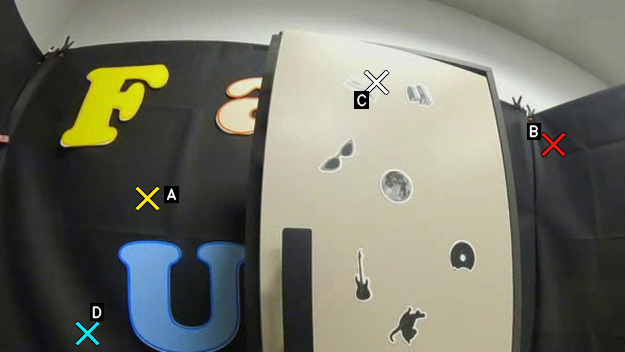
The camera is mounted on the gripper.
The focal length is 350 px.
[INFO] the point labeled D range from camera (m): 0.642
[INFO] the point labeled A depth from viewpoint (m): 0.829
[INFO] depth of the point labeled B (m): 1.130
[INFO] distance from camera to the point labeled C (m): 0.478
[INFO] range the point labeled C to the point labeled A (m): 0.663
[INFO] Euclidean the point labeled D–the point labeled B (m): 1.727
